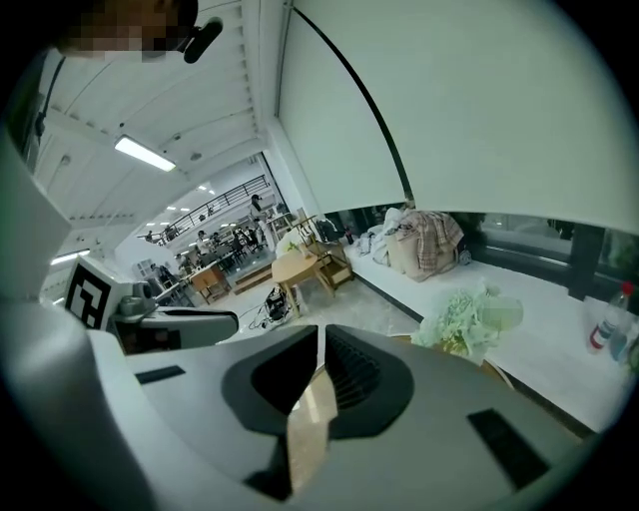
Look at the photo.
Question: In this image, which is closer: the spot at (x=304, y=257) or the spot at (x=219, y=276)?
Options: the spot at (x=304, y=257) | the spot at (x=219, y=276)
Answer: the spot at (x=304, y=257)

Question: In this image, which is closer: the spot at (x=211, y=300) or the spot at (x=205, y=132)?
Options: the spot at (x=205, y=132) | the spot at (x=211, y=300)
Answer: the spot at (x=205, y=132)

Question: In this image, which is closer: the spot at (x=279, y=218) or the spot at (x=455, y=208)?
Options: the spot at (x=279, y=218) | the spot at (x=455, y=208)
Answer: the spot at (x=455, y=208)

